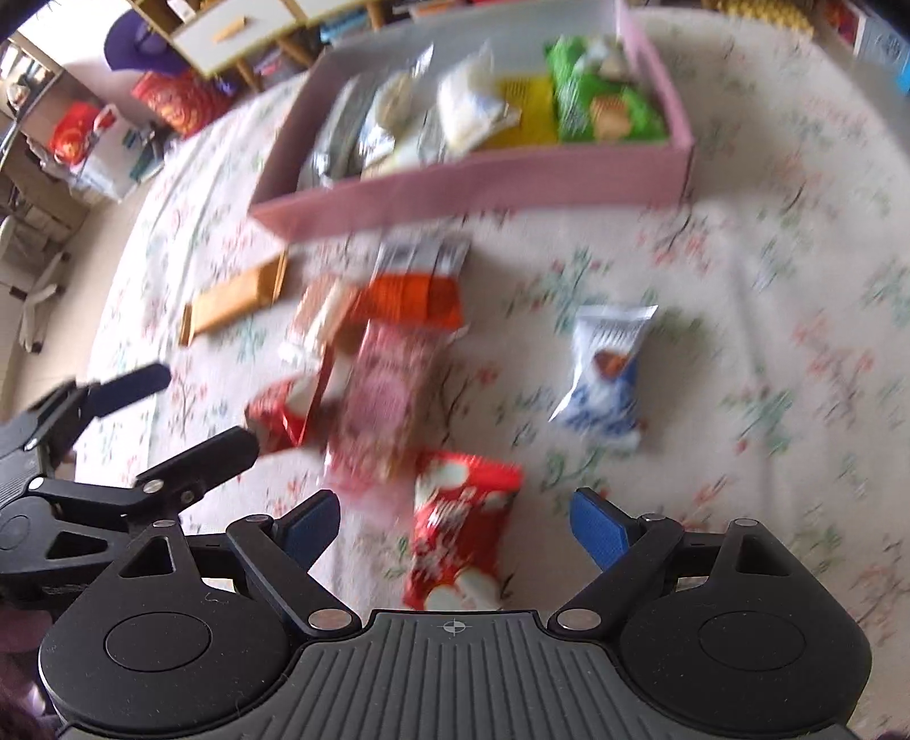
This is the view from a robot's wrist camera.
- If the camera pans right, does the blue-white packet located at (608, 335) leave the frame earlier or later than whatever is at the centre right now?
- Later
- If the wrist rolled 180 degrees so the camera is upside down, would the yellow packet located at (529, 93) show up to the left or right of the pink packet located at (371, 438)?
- Left
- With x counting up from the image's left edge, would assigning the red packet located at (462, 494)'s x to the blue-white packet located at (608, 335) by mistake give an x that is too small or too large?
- Too small
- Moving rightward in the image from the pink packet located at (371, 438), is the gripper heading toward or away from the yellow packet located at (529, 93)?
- Toward
